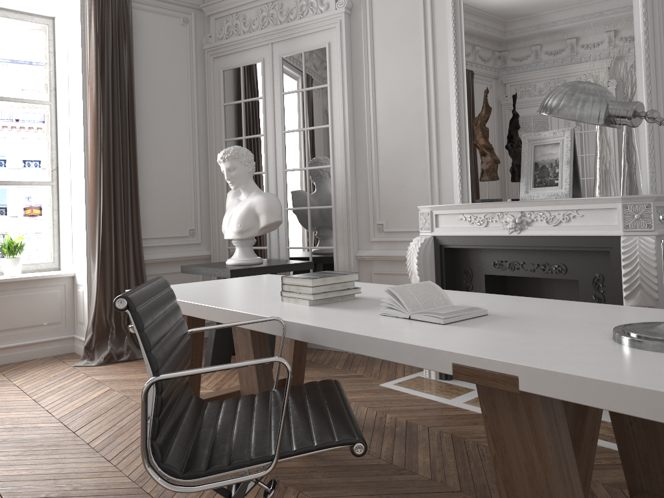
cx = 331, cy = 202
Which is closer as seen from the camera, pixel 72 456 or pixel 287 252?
pixel 72 456

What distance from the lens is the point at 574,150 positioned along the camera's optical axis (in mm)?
3446

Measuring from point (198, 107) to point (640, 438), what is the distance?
4634 mm

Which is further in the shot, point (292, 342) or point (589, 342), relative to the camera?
point (292, 342)

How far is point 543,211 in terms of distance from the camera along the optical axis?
10.5 ft

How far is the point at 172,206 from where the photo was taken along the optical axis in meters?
5.27

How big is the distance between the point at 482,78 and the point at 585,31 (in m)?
0.74

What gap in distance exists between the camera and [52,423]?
319 cm

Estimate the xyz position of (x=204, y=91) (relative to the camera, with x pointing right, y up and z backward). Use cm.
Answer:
(-123, 107, -553)

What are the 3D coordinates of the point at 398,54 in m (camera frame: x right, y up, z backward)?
(0.51, 1.14, -4.42)

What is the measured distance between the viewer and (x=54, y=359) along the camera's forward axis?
4.72 m

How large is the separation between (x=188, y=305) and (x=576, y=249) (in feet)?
6.64

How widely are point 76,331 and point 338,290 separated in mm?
3559

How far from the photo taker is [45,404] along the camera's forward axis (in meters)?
3.52

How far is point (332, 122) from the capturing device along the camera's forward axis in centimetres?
468

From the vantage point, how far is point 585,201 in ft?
9.83

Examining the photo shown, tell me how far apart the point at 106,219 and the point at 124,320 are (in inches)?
33.1

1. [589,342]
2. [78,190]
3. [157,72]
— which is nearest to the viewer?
[589,342]

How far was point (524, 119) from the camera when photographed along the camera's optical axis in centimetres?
369

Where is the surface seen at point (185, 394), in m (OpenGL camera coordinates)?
(-0.44, -0.58, -1.73)

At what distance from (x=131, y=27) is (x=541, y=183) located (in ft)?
12.0

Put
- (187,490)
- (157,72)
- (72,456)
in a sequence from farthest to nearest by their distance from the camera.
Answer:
(157,72) → (72,456) → (187,490)

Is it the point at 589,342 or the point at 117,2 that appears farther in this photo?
the point at 117,2
